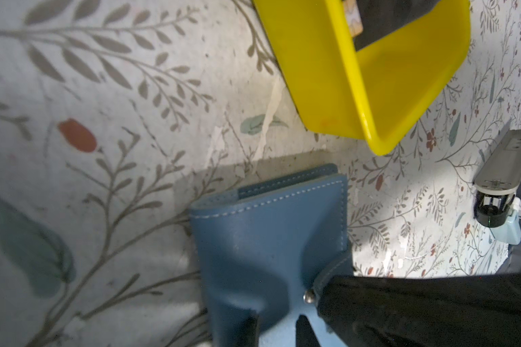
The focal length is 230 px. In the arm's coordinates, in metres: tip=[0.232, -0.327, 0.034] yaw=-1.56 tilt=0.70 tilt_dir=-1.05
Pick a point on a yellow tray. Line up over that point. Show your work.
Yellow tray: pixel (363, 94)
Spot straight below the gripper: (275, 328)
Offset right in the image: about 0.015 m
Offset up in the image: about 0.084 m
Image right, in the arm's axes = (cos(yaw), sin(yaw)) = (cos(-1.56), sin(-1.56)) = (0.011, -1.000)
Image up, in the arm's axes = (-sin(yaw), cos(yaw)) = (1.000, 0.011)
Move = offset right * image right + offset up * image up = 0.015 * (0.011, -1.000) + 0.084 * (1.000, 0.011) = (0.084, -0.014) m
New position = tip + move = (0.232, -0.327) + (0.084, -0.014) = (0.316, -0.341) m
Length of the move = sqrt(0.084^2 + (-0.014)^2) = 0.085 m
Lined up before moving (within 0.02 m)? 0.085 >= 0.02, so no
